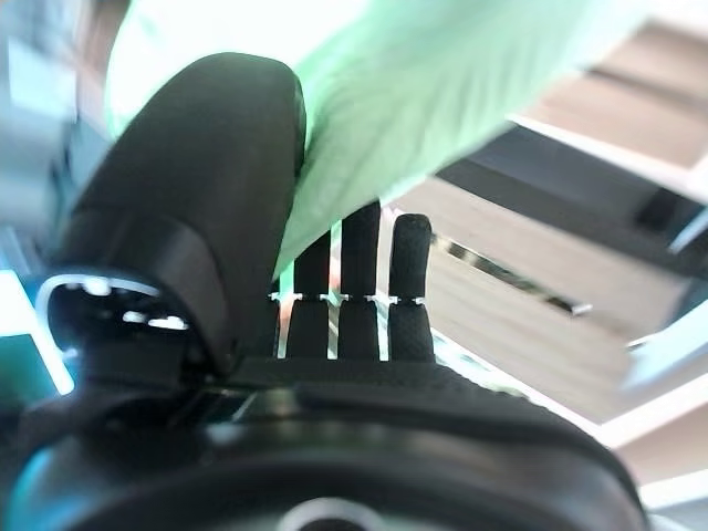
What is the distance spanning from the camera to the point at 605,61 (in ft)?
0.881

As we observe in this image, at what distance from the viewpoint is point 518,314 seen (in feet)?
0.890

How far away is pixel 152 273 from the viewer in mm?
51

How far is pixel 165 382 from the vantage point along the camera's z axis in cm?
5.4

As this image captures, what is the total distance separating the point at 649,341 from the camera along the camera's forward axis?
0.808 ft

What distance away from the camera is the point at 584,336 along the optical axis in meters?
0.256

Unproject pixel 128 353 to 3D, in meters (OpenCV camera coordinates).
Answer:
(-0.032, 0.015, 0.055)

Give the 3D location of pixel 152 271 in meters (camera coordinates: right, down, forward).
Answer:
(-0.027, 0.001, 0.051)

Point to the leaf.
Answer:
(443, 99)

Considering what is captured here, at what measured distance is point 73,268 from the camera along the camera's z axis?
5.2 cm

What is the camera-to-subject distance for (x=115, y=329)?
0.188 ft
